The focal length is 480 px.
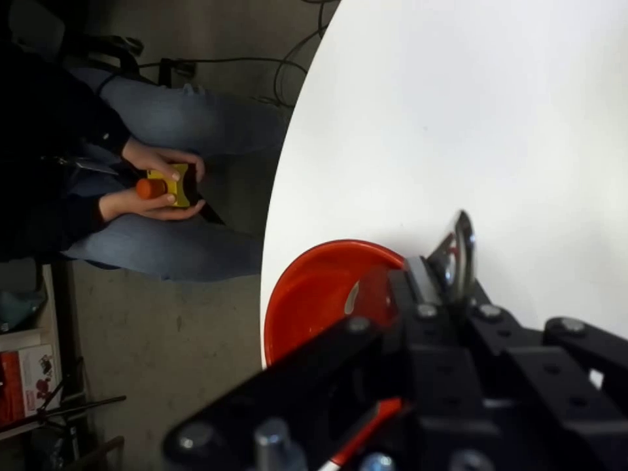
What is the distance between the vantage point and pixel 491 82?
328 mm

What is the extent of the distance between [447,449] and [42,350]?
2126mm

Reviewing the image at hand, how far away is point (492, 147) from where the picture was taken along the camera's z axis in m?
0.331

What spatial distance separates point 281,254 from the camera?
45.2cm

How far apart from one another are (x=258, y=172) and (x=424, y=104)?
1.071 metres

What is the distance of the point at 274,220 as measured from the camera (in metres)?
0.456

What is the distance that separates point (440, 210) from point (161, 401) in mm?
1603

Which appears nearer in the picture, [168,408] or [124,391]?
[168,408]

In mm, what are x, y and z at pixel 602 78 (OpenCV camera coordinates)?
(178, -97, 288)

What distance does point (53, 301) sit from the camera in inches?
76.23

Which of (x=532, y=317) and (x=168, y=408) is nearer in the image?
(x=532, y=317)

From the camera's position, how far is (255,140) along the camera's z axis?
1042mm

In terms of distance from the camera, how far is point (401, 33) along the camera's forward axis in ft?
1.208

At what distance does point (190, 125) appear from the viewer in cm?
90.8

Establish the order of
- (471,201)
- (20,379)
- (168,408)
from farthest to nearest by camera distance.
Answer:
(20,379) > (168,408) > (471,201)

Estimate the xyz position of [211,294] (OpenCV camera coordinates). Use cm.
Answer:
(-32.1, 18.7, 153.1)

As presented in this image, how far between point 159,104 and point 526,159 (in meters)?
0.748

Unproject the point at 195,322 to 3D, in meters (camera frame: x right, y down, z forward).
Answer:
(-0.381, 0.283, 1.578)

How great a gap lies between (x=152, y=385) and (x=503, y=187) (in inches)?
65.67

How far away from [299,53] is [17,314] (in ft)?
4.687

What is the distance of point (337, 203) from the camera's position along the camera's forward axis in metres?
0.412

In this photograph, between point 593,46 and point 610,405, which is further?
point 593,46

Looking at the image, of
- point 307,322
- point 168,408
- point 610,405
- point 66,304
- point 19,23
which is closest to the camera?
point 610,405
